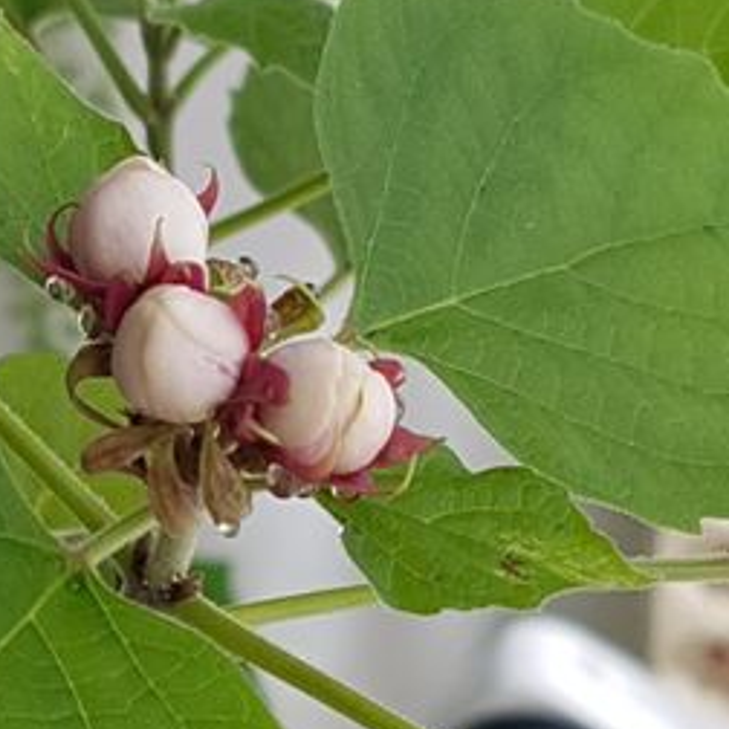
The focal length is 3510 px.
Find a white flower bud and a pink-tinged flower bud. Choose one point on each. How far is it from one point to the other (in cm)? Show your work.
White flower bud: at (177, 354), depth ≈ 37.3 cm
Pink-tinged flower bud: at (137, 224), depth ≈ 38.5 cm
Difference across the image ≈ 1.5 cm
Depth difference = 38.5 - 37.3 = 1.2 cm
Total distance = sqrt(difference across the image^2 + depth difference^2) = sqrt(1.5^2 + 1.2^2) = 1.9 cm
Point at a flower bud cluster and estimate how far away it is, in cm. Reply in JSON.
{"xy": [212, 357], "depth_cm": 37.6}
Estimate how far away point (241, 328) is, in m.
0.382
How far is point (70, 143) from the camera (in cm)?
43.0
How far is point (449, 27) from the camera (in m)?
0.421
